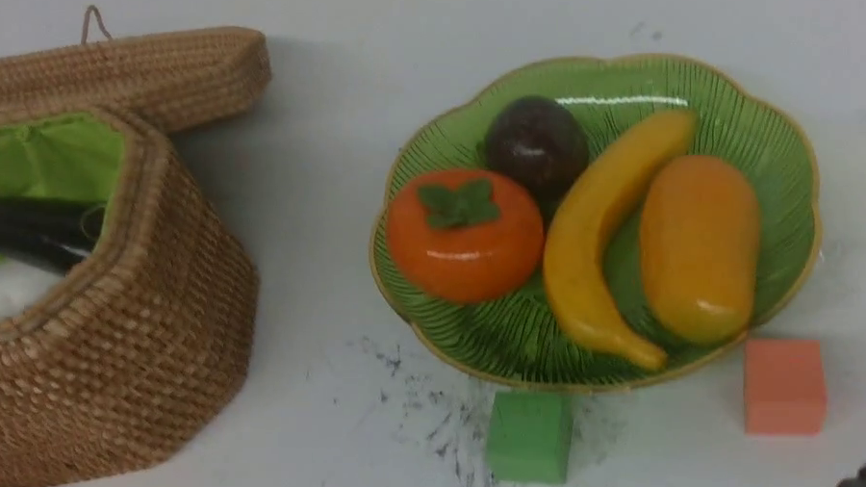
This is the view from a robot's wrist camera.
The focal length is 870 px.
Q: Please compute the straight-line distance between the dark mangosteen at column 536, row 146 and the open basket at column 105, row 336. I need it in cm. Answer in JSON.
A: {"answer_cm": 24.4}
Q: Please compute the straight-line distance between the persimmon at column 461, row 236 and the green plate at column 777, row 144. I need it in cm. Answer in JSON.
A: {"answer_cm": 19.1}
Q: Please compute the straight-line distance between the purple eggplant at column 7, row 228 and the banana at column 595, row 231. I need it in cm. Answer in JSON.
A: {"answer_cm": 30.7}
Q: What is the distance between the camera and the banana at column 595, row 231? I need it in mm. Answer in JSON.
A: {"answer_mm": 479}
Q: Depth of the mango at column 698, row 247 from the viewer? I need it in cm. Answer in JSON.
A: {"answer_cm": 43.5}
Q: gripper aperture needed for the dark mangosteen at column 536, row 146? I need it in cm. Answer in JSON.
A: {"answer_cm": 5.8}
